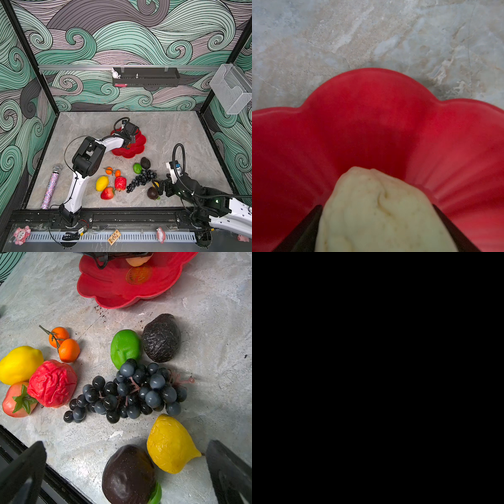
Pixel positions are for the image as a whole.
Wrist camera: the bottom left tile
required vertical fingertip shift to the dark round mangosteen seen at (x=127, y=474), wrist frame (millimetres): 86 down
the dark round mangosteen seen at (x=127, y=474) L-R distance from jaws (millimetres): 3 right
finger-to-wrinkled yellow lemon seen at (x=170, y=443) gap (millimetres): 93
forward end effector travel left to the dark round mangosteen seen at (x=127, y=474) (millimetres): 36
